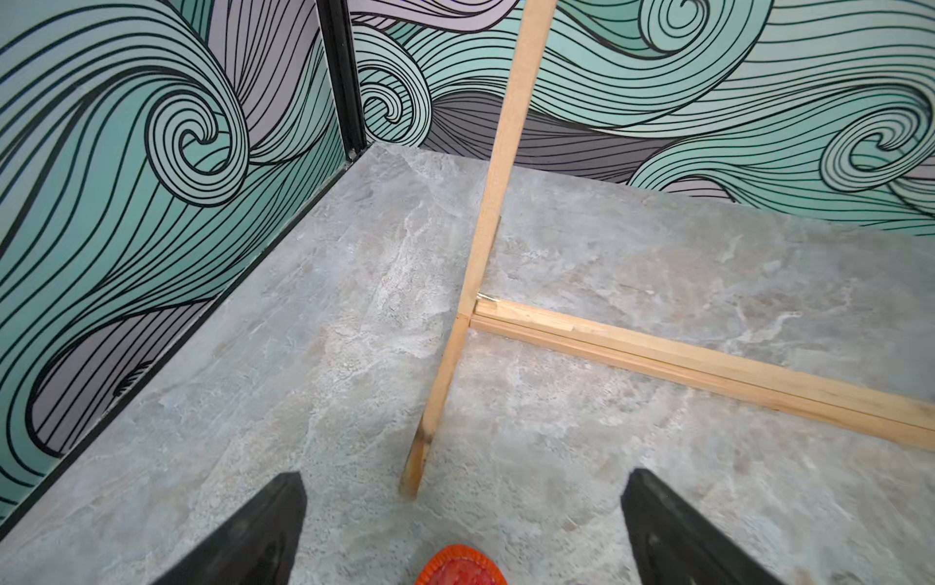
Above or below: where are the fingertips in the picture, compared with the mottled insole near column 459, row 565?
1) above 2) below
1
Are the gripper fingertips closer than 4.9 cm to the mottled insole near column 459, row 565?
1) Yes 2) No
2
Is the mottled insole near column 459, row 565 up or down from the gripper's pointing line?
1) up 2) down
2
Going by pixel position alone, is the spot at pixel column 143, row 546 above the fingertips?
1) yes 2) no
2
